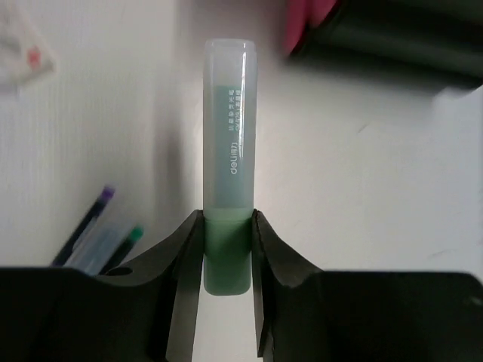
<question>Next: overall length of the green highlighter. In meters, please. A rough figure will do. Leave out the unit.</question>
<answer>0.12</answer>
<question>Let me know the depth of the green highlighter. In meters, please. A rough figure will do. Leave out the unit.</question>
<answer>0.13</answer>
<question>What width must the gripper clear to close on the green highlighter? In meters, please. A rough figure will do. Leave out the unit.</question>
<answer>0.02</answer>
